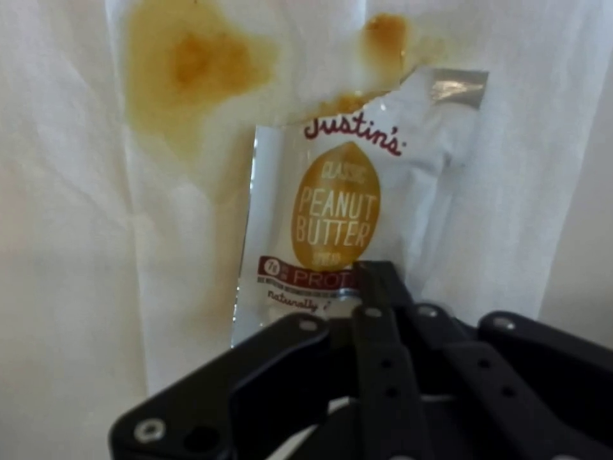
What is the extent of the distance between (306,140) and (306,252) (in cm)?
3.9

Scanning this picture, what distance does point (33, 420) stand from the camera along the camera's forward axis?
0.717 ft

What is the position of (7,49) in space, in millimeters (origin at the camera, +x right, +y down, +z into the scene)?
(-100, -60, 154)

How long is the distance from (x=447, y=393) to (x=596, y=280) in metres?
0.130

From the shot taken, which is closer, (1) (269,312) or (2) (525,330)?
(2) (525,330)

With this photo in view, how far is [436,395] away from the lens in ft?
0.341

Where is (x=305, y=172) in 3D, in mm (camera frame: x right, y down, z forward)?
(0, -19, 157)

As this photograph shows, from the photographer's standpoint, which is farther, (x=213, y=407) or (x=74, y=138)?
(x=74, y=138)

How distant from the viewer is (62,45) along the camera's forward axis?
0.154 metres

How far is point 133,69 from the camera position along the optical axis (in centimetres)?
15.8

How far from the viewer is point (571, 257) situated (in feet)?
0.631

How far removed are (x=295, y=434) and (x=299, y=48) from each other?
0.119 m

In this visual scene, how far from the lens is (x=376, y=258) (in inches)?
6.57

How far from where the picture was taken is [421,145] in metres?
0.157

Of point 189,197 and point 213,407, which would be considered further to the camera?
point 189,197

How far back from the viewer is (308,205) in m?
0.159

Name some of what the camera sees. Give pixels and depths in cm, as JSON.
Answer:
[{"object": "white sachet", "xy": [337, 197], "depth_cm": 15.8}]

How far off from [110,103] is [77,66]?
15mm
